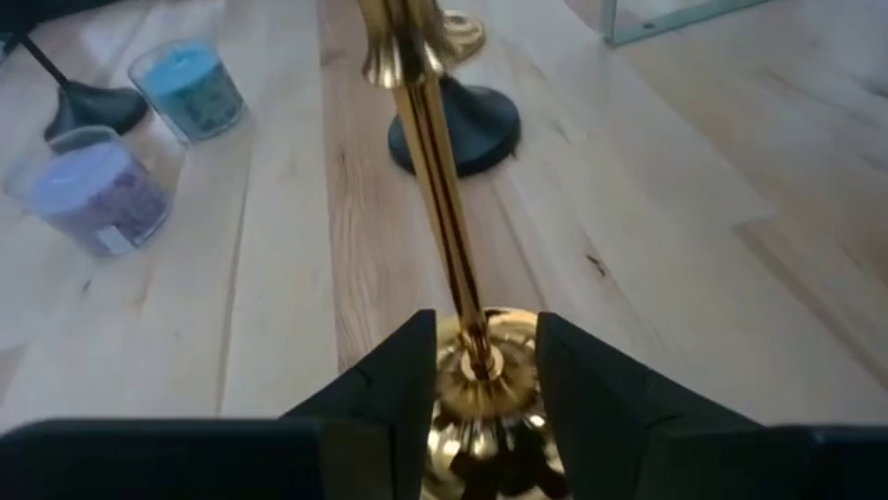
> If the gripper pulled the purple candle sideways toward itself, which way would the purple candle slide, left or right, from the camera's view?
right
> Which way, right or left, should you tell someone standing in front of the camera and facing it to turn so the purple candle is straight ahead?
right
